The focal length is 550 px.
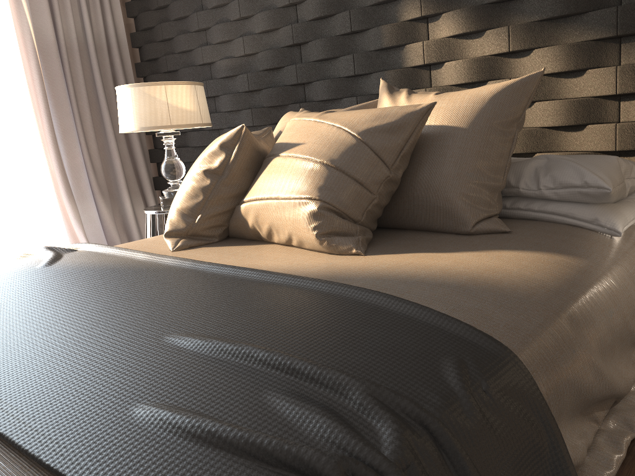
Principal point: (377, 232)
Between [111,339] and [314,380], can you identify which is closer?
[314,380]

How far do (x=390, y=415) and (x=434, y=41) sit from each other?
1968 mm

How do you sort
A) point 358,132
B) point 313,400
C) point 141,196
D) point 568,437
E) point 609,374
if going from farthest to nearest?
point 141,196 > point 358,132 > point 609,374 > point 568,437 > point 313,400

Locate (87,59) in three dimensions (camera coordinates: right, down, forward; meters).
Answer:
(-1.95, -1.16, 3.66)

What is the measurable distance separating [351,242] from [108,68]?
3089 mm

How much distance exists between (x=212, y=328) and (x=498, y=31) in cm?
172

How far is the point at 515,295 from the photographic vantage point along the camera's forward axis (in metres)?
1.15

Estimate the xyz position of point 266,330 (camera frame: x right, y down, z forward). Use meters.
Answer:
(-0.19, 0.17, 0.94)

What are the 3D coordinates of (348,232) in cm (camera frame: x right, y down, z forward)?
(-8, 0, 151)

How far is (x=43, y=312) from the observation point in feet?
3.75

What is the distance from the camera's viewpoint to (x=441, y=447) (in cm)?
70

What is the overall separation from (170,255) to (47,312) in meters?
0.53

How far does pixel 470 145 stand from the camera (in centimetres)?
163

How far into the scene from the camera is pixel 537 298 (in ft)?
3.78

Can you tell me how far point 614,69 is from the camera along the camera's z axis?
1.92m

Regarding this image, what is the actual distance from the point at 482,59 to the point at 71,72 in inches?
109

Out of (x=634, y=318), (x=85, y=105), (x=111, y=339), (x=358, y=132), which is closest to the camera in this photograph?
(x=111, y=339)

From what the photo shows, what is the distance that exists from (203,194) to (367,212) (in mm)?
559

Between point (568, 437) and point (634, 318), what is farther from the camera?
point (634, 318)

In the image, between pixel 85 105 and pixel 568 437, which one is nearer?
pixel 568 437

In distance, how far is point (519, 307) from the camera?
1104 mm

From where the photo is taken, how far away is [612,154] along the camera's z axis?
6.65 feet

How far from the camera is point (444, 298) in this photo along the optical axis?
111cm
